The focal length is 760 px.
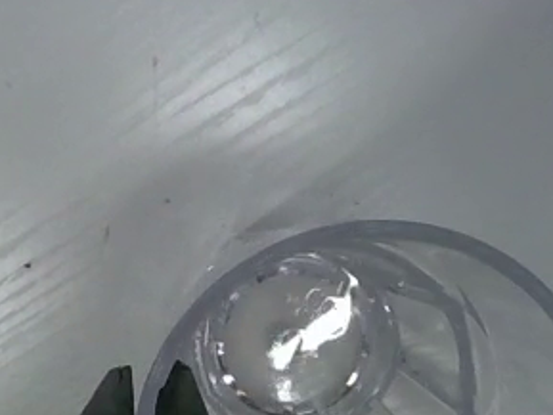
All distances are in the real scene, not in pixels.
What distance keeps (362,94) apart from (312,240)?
4.2 centimetres

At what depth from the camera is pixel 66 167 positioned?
0.209 metres

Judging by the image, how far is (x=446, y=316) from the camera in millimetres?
223

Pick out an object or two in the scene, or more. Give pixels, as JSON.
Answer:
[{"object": "clear glass", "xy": [406, 377]}]

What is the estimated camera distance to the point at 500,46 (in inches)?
8.71

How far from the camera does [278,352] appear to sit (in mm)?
217

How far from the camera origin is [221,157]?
0.214 metres

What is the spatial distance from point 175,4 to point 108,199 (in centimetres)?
5.6

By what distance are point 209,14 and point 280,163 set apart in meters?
0.045

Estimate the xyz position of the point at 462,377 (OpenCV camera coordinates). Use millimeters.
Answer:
(54, 50, 225)

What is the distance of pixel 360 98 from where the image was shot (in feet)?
0.714

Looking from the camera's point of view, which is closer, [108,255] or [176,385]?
[176,385]

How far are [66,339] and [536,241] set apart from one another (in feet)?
0.451

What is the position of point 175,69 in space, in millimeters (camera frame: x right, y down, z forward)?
(-28, -38, 212)

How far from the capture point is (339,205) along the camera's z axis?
0.219 metres

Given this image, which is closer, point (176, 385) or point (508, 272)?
point (176, 385)

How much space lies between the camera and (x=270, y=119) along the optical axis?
0.215 metres
